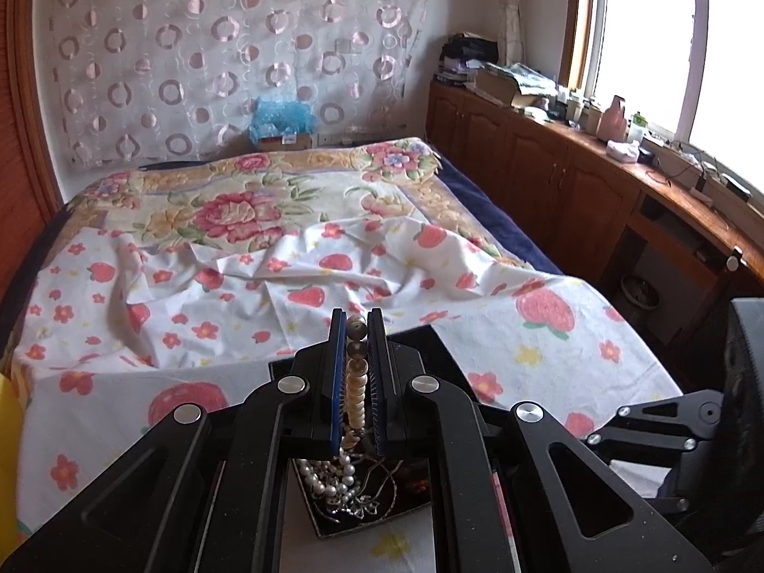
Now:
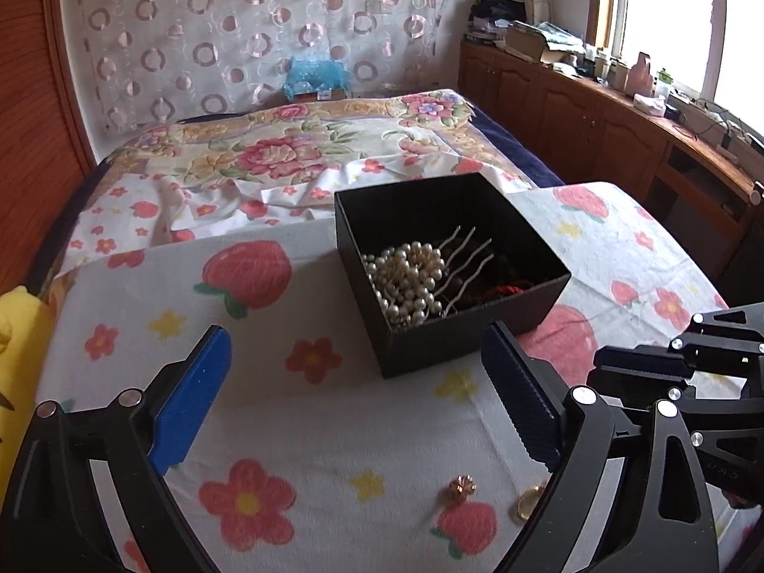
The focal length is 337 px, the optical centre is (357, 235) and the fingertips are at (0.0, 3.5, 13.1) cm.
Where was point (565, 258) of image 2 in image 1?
[519, 394]
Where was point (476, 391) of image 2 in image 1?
[409, 550]
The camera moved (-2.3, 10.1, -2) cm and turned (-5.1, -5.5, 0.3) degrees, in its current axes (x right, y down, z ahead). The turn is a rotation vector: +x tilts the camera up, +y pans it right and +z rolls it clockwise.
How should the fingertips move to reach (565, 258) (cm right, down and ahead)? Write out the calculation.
Match in image 1: (519, 394)
Lens distortion: too large to triangulate
Depth ≈ 27.4 cm
Right of the camera ≈ 19.6 cm
Down from the camera ≈ 2.2 cm
From the fingertips = (right, down, depth) - fingertips = (19.6, 2.2, 27.4) - (0.0, 3.5, 13.1) = (19.6, -1.3, 14.3) cm
Would closing now pinch that exact spot? no
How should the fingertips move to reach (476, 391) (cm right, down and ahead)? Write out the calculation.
Match in image 1: (409, 550)
Lens distortion: too large to triangulate
Depth ≈ 18.6 cm
Right of the camera ≈ 7.5 cm
Down from the camera ≈ 9.8 cm
From the fingertips = (right, down, depth) - fingertips = (7.5, 9.8, 18.6) - (0.0, 3.5, 13.1) = (7.5, 6.3, 5.5) cm
Would closing now pinch that exact spot? no
